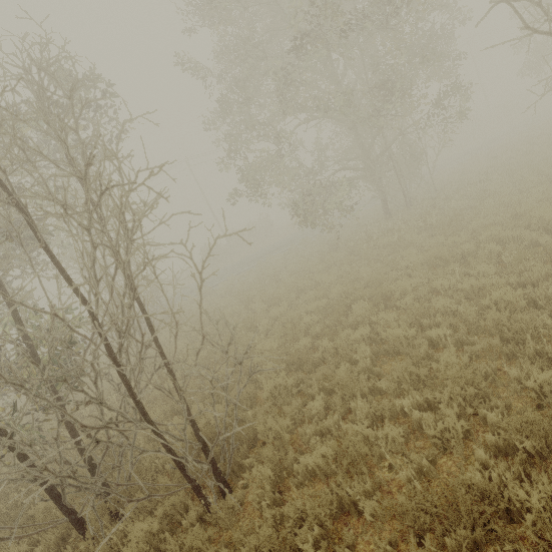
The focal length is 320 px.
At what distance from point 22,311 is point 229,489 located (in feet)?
18.5

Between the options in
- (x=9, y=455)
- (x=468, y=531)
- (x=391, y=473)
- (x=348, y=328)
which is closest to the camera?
(x=468, y=531)

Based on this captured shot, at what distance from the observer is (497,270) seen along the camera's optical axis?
7.08 m

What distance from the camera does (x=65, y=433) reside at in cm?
926

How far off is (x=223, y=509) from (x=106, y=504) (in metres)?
2.39

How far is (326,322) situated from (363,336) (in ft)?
5.36

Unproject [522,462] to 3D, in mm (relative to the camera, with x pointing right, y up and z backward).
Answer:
(2563, -1931, -3269)

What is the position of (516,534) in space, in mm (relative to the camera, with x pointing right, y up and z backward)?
(2295, -2459, -3024)

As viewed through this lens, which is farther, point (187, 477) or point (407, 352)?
point (407, 352)

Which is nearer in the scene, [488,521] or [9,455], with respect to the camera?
[488,521]

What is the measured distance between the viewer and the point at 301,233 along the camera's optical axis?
27220 mm

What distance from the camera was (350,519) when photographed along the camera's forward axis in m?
3.91

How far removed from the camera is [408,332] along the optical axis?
6.10 meters

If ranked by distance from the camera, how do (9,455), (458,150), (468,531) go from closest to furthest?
1. (468,531)
2. (9,455)
3. (458,150)

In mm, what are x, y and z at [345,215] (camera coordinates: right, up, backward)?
(3246, 2809, -14713)

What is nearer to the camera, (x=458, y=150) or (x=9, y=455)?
(x=9, y=455)

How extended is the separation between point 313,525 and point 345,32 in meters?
11.8

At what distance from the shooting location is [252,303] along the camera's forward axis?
13750mm

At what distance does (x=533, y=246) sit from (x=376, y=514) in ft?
25.0

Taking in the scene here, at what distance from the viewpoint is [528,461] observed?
3.46m
